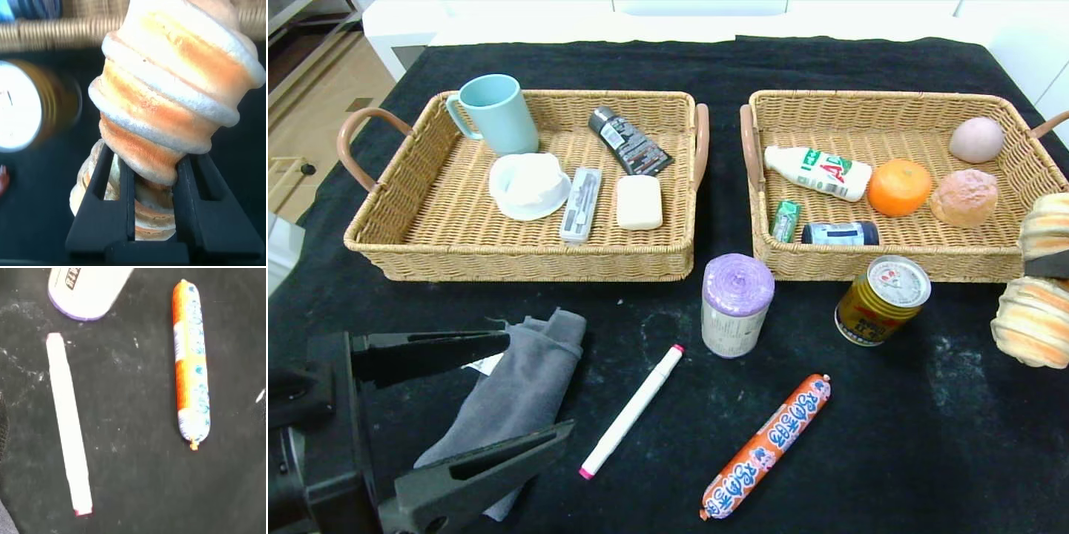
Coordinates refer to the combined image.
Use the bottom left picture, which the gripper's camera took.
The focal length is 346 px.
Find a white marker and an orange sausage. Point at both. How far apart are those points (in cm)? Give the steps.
White marker: at (65, 423), depth ≈ 28.0 cm
Orange sausage: at (190, 359), depth ≈ 31.9 cm
Offset in the image plane ≈ 12.5 cm
Depth offset = 31.9 − 28.0 = 3.9 cm
Straight-line distance = √(offset in the image plane² + depth offset²) = √(12.5² + 3.9²) = 13.1 cm
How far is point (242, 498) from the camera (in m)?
0.318
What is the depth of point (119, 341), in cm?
33.0
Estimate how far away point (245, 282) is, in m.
0.414
